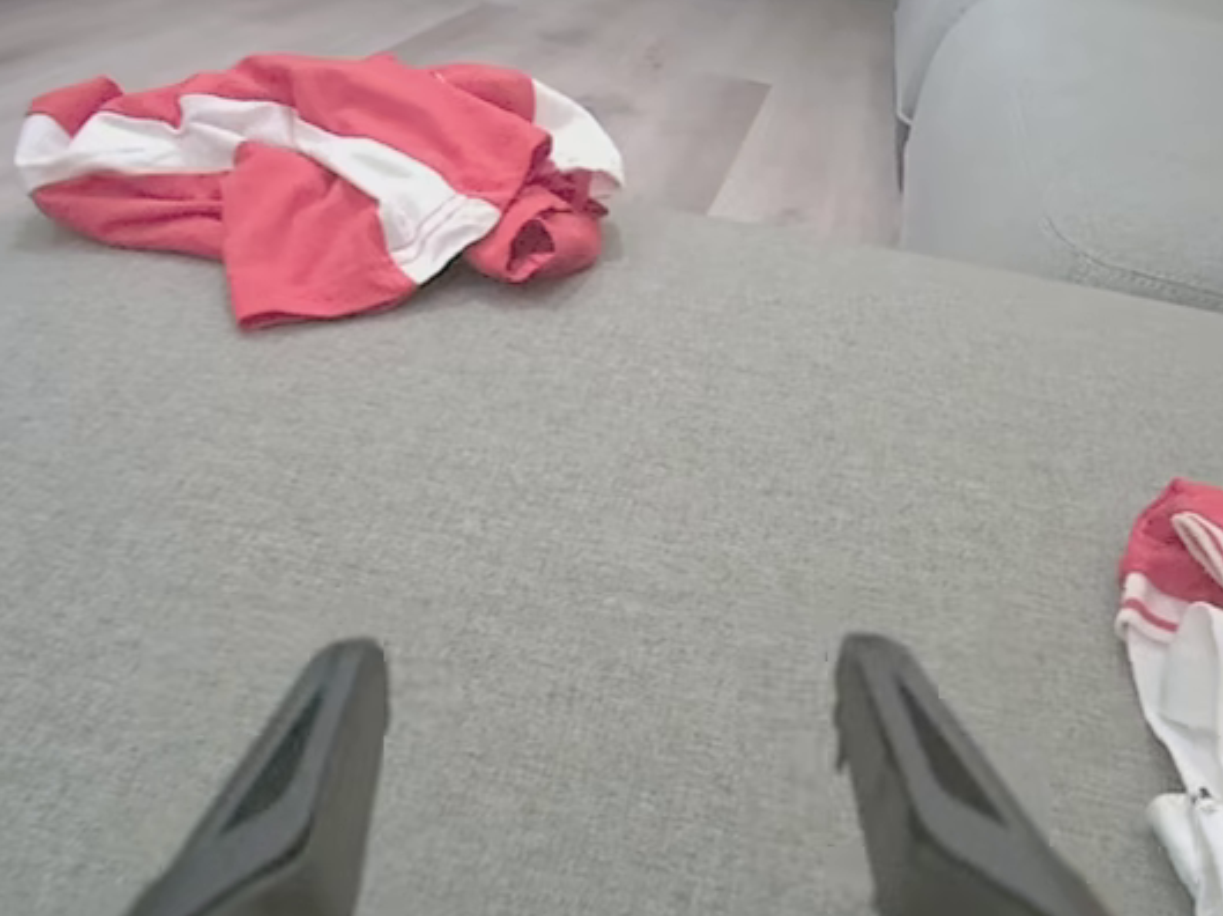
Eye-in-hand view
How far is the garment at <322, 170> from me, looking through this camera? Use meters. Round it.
approx. 0.40 meters
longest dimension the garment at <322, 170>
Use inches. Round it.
approx. 9 inches
